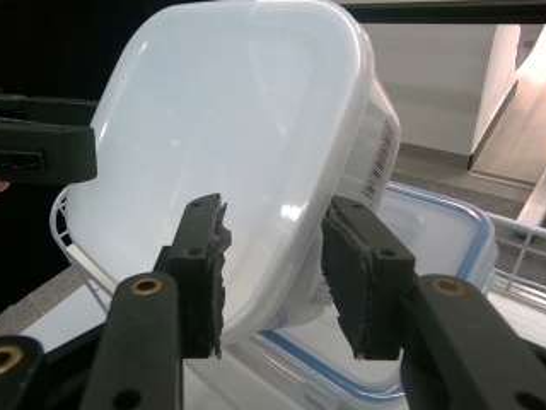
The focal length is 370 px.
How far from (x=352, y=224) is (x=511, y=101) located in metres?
2.31

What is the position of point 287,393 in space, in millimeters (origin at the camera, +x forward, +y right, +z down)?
(193, 7, 98)

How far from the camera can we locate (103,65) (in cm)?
115.6

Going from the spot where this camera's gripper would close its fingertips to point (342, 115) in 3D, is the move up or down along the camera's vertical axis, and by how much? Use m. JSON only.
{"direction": "up", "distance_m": 0.035}

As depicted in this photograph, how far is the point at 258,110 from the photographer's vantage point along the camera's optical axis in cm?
16.3

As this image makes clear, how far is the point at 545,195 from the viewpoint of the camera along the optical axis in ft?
4.71

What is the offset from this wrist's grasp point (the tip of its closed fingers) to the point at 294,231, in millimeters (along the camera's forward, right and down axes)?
(3, 7, 2)

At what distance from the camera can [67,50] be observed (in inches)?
41.28

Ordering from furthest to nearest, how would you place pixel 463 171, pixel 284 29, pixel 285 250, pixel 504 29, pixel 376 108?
pixel 463 171
pixel 504 29
pixel 284 29
pixel 376 108
pixel 285 250

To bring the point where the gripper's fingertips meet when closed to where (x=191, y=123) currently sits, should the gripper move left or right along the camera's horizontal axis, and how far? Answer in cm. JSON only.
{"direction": "left", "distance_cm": 3.9}

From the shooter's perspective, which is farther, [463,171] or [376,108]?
[463,171]

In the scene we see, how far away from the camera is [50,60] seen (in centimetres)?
101.7

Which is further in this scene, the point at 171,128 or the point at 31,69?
the point at 31,69

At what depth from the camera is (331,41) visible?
13.7cm

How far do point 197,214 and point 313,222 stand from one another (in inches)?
1.64

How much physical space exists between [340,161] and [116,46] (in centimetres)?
127.9

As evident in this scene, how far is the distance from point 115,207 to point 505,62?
1845 millimetres

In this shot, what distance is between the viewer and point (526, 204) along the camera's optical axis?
1419 millimetres

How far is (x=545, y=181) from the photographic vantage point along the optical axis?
1488mm

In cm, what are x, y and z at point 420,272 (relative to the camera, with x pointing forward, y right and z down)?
(17.5, 6.7, 3.1)

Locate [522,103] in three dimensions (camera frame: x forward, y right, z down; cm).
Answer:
(197.4, 125.7, -51.3)

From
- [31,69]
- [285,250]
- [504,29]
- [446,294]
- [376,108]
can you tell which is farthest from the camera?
[504,29]

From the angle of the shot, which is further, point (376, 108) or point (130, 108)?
point (130, 108)

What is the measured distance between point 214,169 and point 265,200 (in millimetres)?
43

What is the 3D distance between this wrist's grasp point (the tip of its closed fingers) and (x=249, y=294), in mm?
23

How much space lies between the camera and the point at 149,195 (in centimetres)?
18.2

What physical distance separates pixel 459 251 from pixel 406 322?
0.399 ft
